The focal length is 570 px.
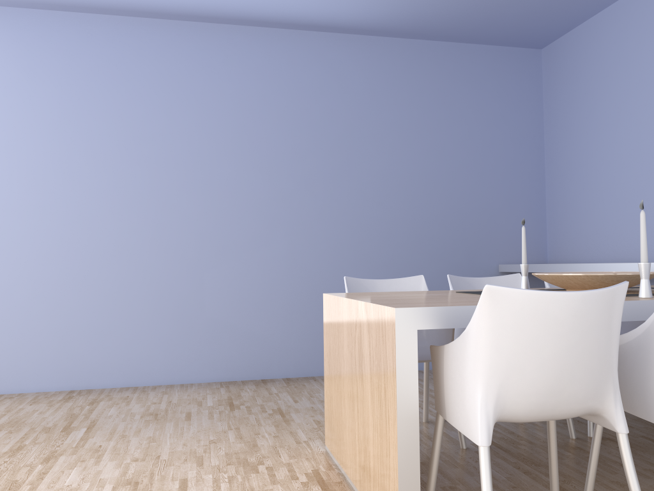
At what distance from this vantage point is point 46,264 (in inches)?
156

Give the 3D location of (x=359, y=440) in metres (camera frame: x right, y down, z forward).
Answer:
(0.12, 0.71, 2.06)

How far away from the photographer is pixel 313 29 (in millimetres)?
4425

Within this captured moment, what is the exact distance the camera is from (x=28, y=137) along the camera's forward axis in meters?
3.98

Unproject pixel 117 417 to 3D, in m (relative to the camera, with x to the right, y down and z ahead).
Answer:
(-1.20, 0.98, 3.24)

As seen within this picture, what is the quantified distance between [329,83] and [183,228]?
5.27 ft

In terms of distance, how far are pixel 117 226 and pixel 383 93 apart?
2.31m

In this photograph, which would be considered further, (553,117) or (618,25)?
(553,117)

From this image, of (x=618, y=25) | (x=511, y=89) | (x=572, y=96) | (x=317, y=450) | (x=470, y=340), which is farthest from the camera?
(x=511, y=89)

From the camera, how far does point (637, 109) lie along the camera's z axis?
12.6ft

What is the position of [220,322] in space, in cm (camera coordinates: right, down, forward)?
(-79, 57, 422)

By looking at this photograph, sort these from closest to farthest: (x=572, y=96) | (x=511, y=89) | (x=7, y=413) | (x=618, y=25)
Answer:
1. (x=7, y=413)
2. (x=618, y=25)
3. (x=572, y=96)
4. (x=511, y=89)

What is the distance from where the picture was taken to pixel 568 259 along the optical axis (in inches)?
180

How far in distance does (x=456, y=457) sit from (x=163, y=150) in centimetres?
294

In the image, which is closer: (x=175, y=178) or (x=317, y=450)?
(x=317, y=450)

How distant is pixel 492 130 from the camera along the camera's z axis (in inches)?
188

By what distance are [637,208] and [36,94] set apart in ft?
13.9

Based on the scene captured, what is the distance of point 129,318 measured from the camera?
4079 mm

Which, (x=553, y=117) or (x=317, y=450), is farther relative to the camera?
(x=553, y=117)

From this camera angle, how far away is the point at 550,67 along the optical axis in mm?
4793

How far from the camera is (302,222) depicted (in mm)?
4383

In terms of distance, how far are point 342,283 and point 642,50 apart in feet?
8.65

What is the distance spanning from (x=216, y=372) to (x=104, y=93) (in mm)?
2192
